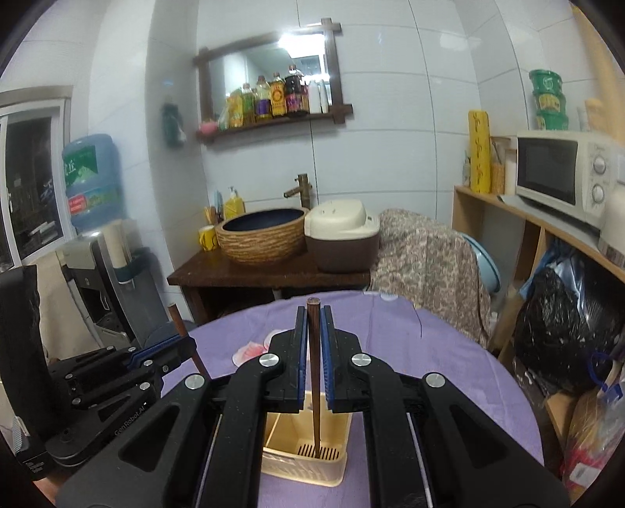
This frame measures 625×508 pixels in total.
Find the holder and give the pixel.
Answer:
(309,461)

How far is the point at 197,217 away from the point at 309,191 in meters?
0.572

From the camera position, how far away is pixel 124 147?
0.715 metres

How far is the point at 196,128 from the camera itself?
1030 mm

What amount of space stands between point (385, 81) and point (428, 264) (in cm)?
85.7

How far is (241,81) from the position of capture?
94.9 cm

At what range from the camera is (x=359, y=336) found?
463 millimetres

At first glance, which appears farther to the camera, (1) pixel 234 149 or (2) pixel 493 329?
(1) pixel 234 149

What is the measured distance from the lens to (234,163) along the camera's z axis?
1.114 meters

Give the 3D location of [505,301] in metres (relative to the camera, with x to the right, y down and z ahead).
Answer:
(0.820, 0.211, 0.766)

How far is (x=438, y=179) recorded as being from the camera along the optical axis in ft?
3.362

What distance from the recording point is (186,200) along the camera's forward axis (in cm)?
100.8

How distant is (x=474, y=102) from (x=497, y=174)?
0.440 metres

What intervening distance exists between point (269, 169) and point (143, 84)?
746 millimetres

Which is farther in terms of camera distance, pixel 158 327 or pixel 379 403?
pixel 158 327

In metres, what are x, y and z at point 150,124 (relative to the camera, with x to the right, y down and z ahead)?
(-0.658, -0.520, 0.708)

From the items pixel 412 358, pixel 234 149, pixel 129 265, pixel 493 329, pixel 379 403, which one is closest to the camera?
pixel 379 403

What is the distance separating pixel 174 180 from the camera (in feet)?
3.003
